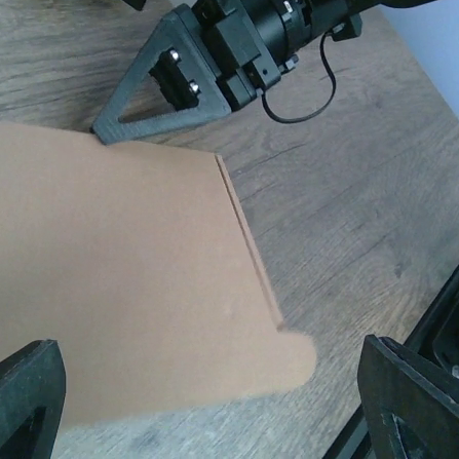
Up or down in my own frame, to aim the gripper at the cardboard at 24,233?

down

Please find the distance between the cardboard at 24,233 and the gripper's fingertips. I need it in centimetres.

16.2 centimetres

